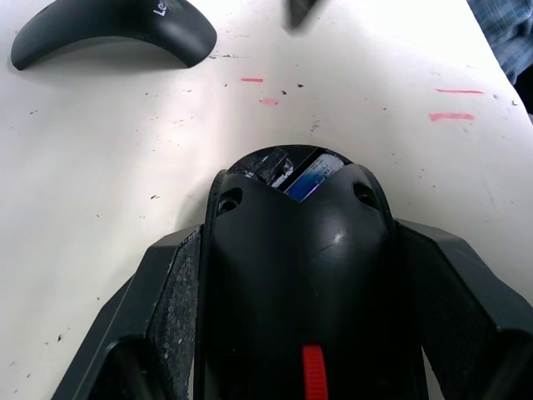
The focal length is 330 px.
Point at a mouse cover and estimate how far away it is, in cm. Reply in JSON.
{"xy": [113, 33], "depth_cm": 17.0}
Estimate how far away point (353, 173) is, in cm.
10.6
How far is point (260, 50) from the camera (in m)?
0.203
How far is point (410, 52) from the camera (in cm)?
20.8
